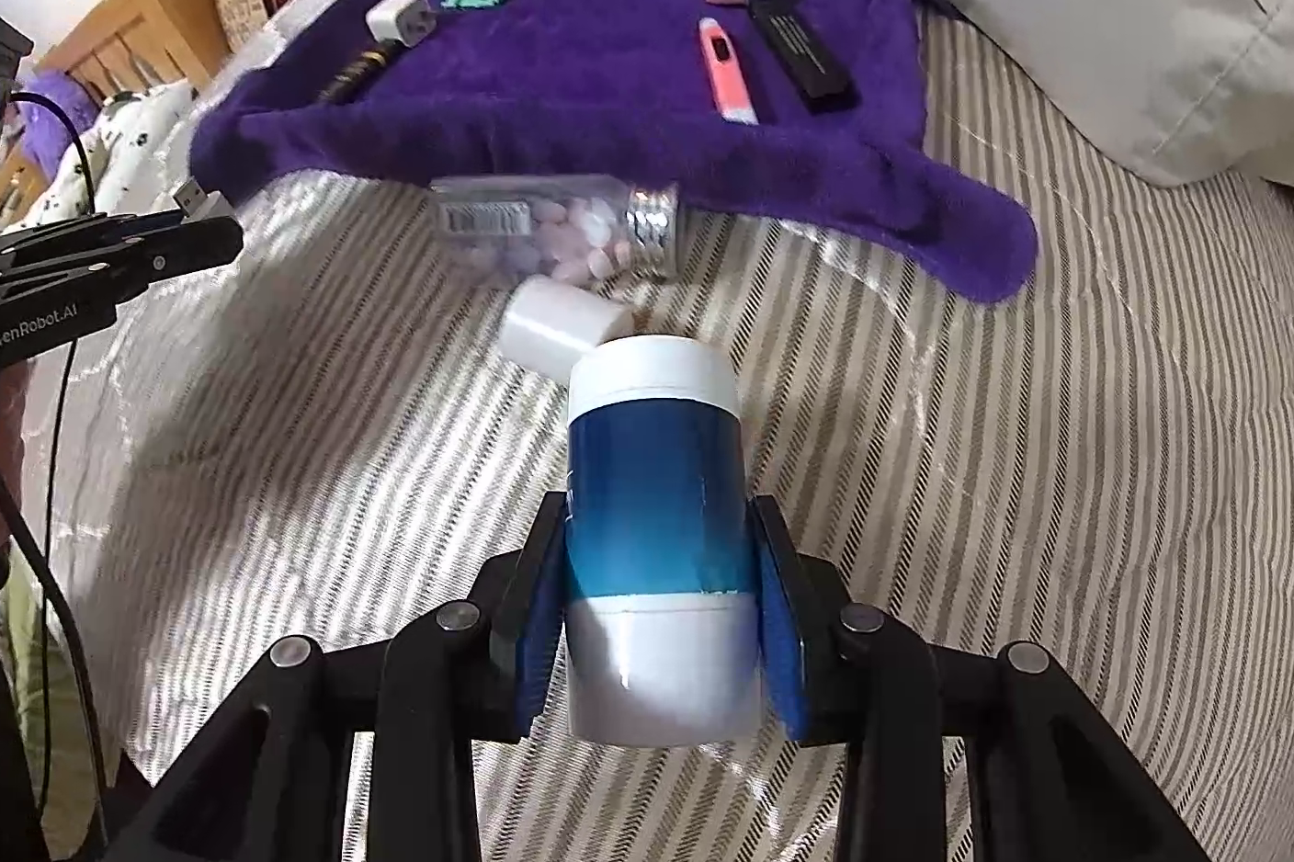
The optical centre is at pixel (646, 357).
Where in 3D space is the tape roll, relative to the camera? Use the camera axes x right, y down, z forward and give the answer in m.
(-0.027, -0.012, 0.153)
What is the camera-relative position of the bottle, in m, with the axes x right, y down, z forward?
(0.000, 0.026, 0.092)
